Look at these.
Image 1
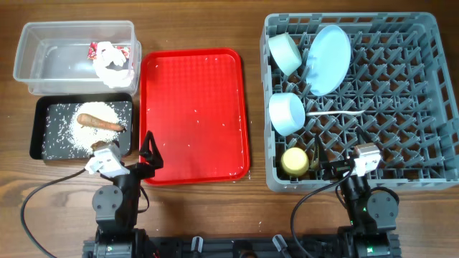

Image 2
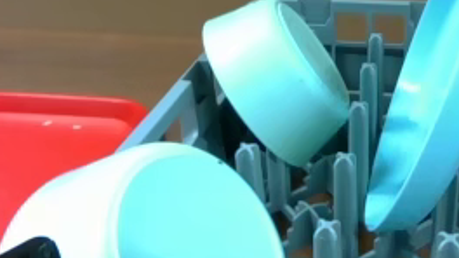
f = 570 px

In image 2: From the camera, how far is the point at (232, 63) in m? ~0.344 meters
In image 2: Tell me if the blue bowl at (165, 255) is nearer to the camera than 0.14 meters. No
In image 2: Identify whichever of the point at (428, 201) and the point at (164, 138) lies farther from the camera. The point at (164, 138)
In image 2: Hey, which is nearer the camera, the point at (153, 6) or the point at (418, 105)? The point at (418, 105)
